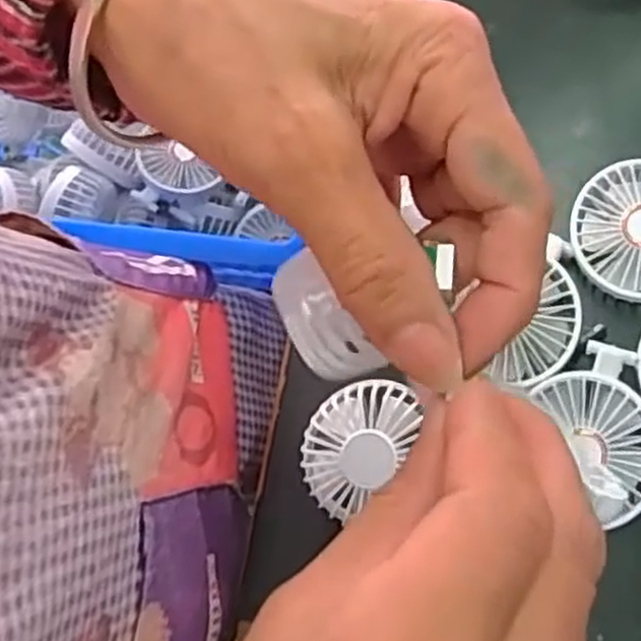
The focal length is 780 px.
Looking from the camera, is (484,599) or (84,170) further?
(84,170)

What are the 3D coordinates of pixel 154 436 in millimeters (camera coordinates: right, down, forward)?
(-86, 60, 460)

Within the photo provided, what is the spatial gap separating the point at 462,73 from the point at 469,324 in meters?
0.057

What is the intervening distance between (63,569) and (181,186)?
1.607 feet

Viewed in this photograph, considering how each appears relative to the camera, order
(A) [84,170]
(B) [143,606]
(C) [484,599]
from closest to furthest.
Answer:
(C) [484,599]
(B) [143,606]
(A) [84,170]

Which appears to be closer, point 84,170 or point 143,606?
point 143,606

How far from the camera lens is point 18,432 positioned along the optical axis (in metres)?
0.329

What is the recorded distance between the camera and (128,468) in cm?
42.3

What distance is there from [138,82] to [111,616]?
0.292m

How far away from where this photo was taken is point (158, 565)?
0.439m

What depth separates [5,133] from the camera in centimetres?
89.0

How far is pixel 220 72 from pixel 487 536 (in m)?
0.106

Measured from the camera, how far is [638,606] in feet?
1.536

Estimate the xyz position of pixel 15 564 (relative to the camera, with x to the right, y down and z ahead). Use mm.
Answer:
(-105, 85, 317)

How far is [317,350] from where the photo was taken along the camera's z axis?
299 mm

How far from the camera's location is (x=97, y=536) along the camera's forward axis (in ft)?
1.252

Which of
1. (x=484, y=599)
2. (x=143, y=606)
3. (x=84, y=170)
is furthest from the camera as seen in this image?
(x=84, y=170)

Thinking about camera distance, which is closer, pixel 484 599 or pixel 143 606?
pixel 484 599

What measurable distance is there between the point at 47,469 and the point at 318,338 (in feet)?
0.421

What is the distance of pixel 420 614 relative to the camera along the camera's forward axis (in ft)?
0.427

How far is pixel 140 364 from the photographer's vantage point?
46.8cm

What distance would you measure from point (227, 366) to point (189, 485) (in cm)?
11.7

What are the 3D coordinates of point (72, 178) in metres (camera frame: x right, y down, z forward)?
(-0.230, -0.141, 0.789)
